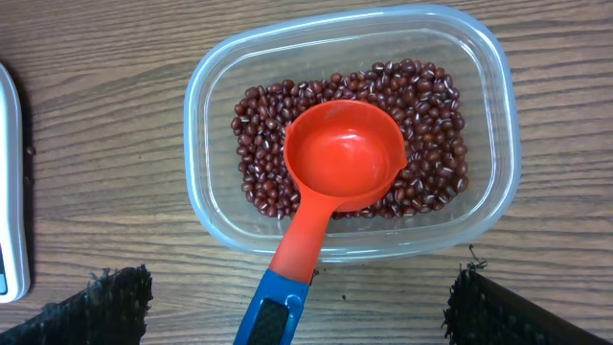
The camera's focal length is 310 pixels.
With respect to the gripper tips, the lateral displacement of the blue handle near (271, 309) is 1.4 cm to the left.
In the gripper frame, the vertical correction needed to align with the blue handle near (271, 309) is 3.6 cm down.
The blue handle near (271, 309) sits 13.0 cm from the camera.
